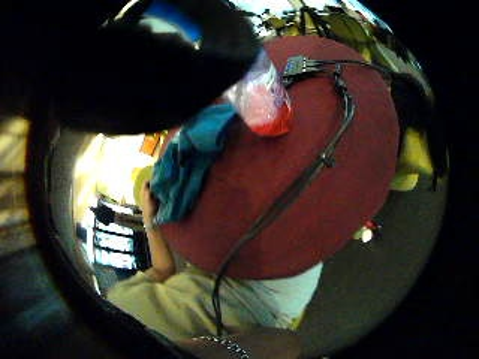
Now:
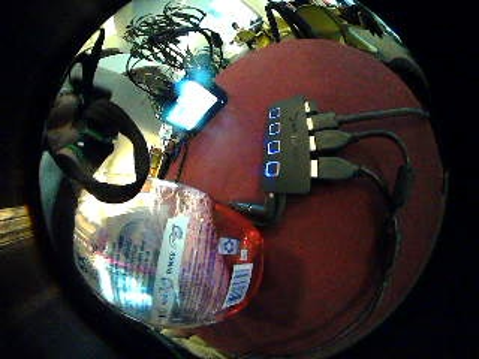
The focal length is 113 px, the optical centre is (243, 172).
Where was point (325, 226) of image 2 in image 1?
[311, 85]
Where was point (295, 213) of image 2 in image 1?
[298, 84]
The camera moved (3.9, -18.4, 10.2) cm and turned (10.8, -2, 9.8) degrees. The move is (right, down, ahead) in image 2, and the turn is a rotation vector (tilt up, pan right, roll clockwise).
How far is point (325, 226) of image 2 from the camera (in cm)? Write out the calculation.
Match in image 1: (311, 85)
Lens distortion: too large to triangulate
Estimated depth ≈ 6.7 cm
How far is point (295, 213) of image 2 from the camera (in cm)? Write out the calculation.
Match in image 1: (298, 84)
Lens distortion: too large to triangulate
Estimated depth ≈ 8.7 cm
